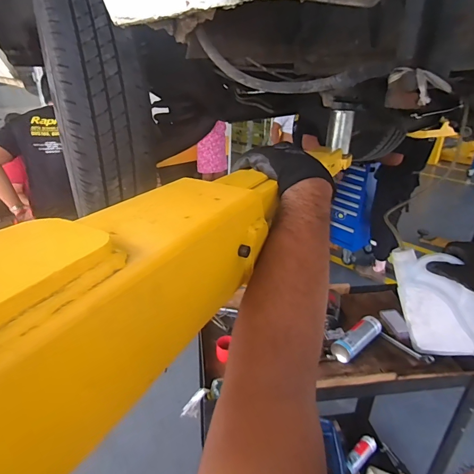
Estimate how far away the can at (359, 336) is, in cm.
110.3
